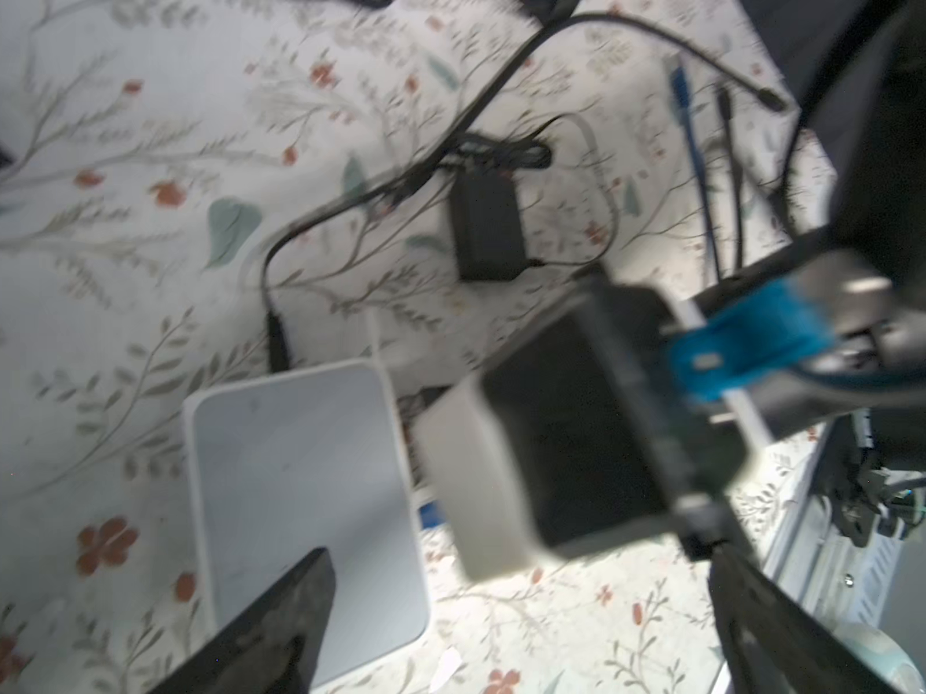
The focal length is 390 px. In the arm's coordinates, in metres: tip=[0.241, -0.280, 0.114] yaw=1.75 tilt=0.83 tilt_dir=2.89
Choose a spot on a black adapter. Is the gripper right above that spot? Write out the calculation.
Black adapter: pixel (491, 254)
Where the gripper would land: (424, 520)
Offset right in the picture ≈ 0.022 m
Offset up in the picture ≈ 0.122 m
Picture right, in the arm's axes = (cos(yaw), sin(yaw)) = (cos(1.75), sin(1.75)) = (-0.178, 0.984)
Picture up, in the arm's axes = (-sin(yaw), cos(yaw)) = (-0.984, -0.178)
Move = offset right × picture right + offset up × picture up = 0.022 × (-0.178, 0.984) + 0.122 × (-0.984, -0.178) = (-0.124, 0.000) m
New position = tip + move = (0.241, -0.280) + (-0.124, 0.000) = (0.117, -0.280) m
Length of the move = √((-0.124)² + 0.000²) = 0.124 m
Lined up (within 0.02 m)? 0.124 ≥ 0.02, so no
